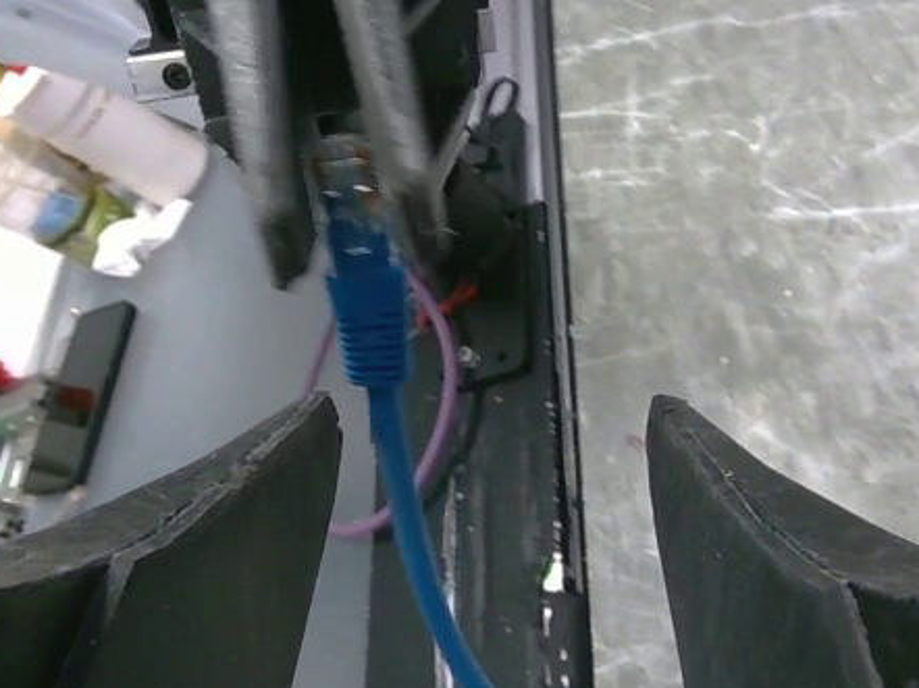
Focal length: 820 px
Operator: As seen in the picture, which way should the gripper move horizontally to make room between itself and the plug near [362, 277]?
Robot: right
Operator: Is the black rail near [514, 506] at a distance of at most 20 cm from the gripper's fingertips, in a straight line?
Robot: no
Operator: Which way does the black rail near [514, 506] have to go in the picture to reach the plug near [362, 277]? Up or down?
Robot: up
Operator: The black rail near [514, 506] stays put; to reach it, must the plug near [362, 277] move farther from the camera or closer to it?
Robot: farther
